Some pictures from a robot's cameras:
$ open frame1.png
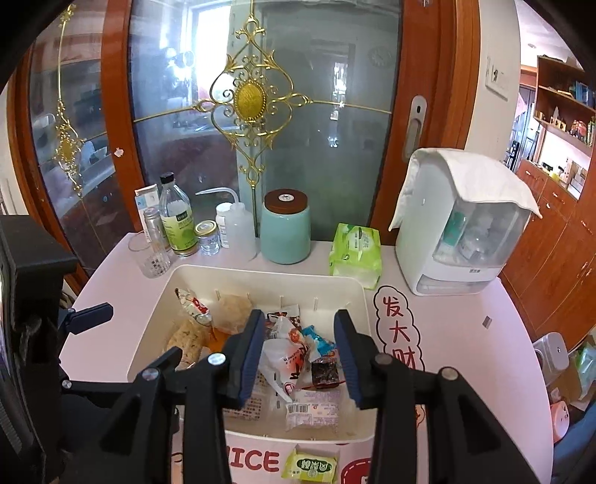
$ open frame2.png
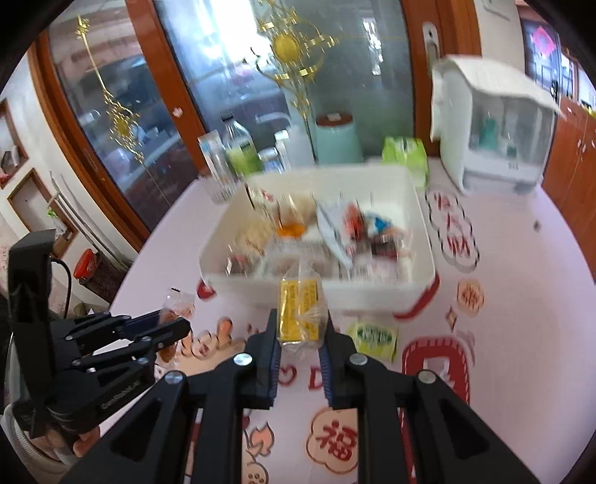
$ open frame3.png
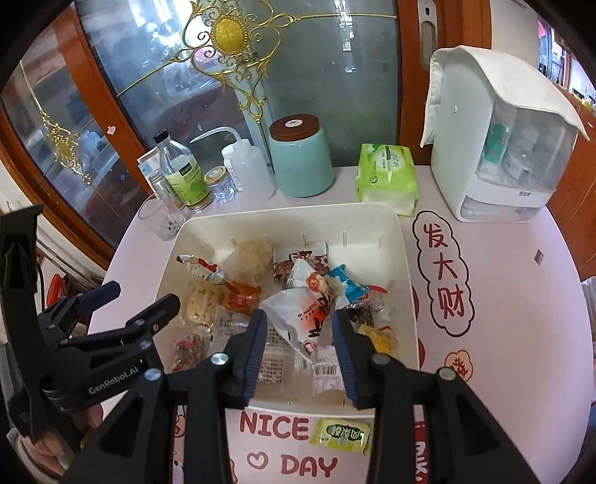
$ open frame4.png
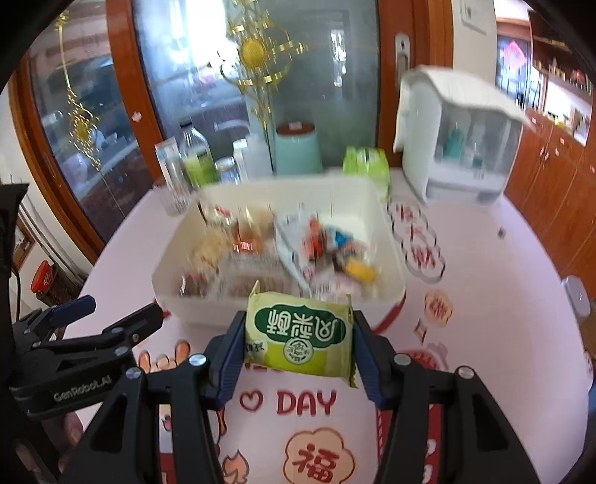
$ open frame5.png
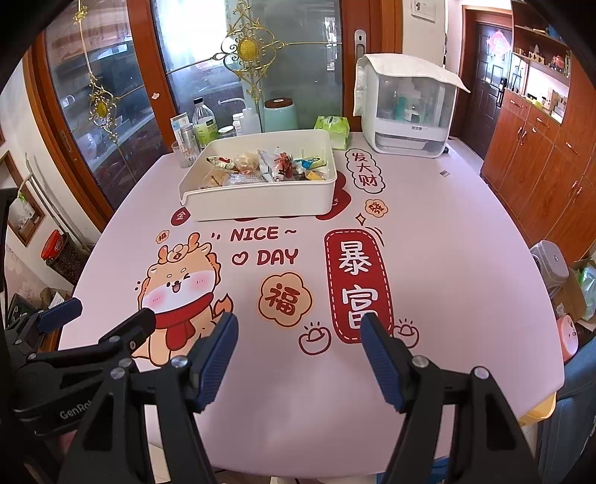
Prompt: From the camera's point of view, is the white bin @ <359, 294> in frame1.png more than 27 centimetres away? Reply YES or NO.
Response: YES.

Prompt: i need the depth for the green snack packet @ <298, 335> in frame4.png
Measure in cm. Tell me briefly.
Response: That's 10.1 centimetres.

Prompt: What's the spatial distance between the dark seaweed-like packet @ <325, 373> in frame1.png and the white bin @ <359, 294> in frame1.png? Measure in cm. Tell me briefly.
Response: Around 13.1 centimetres.

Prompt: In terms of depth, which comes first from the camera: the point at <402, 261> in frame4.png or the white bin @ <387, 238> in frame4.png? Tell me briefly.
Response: The white bin @ <387, 238> in frame4.png is in front.

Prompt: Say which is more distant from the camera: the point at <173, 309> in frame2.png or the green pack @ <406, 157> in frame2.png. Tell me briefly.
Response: The green pack @ <406, 157> in frame2.png is the more distant one.

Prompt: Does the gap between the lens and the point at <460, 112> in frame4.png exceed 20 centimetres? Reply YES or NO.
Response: YES.

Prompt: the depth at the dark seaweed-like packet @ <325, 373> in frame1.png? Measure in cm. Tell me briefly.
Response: It's 29.3 centimetres away.

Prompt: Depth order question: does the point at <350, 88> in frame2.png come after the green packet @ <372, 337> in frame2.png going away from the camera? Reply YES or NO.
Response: YES.

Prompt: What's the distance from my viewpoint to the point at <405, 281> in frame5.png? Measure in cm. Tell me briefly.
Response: I'd say 33.6 centimetres.

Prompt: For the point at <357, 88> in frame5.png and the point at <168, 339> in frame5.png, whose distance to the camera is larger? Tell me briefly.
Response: The point at <357, 88> in frame5.png is the more distant one.

